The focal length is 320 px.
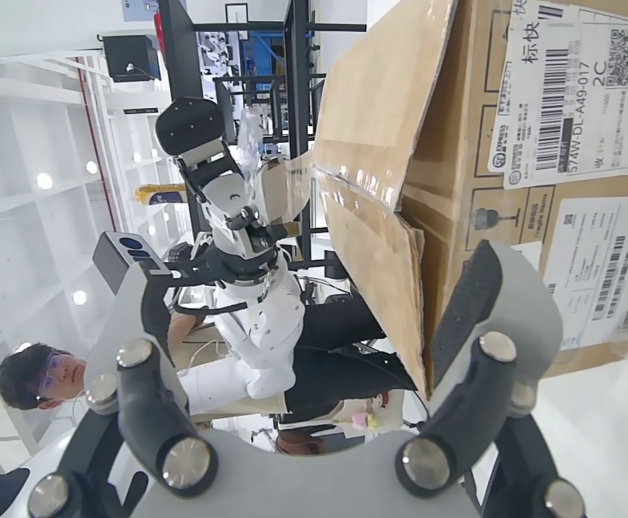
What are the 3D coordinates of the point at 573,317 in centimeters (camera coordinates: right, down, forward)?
(16.4, 3.9, 19.9)

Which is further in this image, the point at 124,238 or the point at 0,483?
the point at 0,483

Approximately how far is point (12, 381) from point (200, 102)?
3.744 feet

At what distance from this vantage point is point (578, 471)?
0.27m

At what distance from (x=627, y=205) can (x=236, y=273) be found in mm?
308

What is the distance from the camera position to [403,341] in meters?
0.22

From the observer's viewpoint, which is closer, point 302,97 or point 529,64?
point 529,64

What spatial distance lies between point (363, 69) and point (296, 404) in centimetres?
87.2

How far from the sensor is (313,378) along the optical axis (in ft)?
2.98

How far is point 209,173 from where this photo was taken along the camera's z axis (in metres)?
0.29

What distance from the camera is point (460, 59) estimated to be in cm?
13.6

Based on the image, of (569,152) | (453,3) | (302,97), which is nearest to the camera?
(453,3)

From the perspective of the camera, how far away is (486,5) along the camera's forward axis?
12.3 cm

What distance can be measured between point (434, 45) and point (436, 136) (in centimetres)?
4.3

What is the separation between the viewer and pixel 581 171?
160 mm

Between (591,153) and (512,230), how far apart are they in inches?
2.32

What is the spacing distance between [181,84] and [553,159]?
37.45 inches

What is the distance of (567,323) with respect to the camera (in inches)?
7.85

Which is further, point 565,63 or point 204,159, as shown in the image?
point 204,159

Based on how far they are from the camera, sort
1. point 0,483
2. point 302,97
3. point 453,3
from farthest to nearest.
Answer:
1. point 302,97
2. point 0,483
3. point 453,3

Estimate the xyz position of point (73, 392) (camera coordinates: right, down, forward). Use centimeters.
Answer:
(-73.8, 41.3, 101.9)

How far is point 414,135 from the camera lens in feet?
0.48

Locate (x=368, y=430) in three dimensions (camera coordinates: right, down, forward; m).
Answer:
(0.201, 0.647, 1.250)
